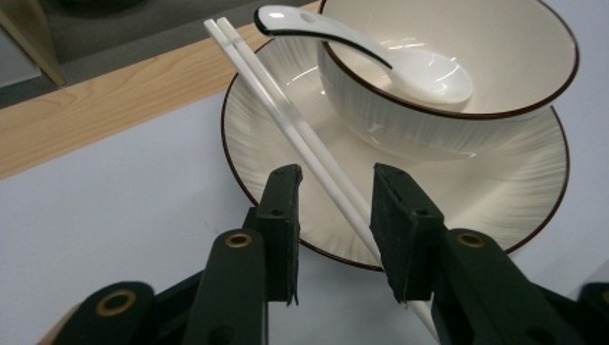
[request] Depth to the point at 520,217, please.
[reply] 14.0 cm
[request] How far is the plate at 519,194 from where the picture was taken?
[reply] 15.2 cm
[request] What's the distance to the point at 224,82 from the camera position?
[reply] 25.4 cm
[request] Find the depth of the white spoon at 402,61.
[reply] 17.0 cm
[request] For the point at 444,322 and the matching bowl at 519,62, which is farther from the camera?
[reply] the matching bowl at 519,62
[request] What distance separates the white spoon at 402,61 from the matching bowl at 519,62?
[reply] 5.7 cm
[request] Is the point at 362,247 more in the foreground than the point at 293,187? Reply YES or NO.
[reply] NO
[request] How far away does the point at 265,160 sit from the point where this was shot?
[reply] 17.0 cm
